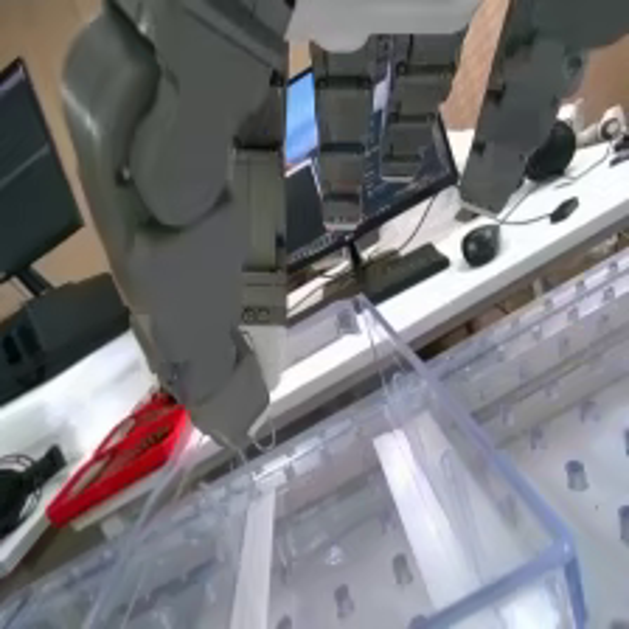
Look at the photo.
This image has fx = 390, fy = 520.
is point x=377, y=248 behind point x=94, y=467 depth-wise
yes
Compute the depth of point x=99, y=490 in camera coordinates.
0.546 m
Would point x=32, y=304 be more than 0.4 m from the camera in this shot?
yes
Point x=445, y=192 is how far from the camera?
1.028 m
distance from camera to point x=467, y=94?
2.366 m
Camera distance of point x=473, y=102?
2.374 m
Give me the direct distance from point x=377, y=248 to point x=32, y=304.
0.841 m
